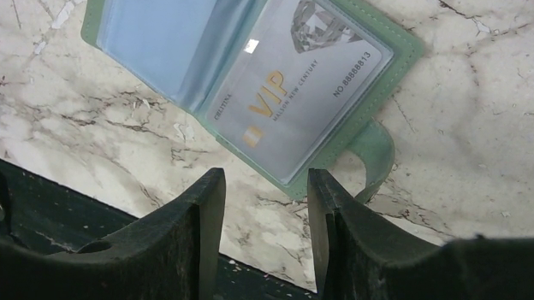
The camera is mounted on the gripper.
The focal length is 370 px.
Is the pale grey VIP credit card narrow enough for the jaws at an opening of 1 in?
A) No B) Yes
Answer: A
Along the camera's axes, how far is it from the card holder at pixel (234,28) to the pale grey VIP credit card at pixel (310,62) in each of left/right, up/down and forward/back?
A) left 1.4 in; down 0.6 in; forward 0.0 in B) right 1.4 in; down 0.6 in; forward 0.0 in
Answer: B
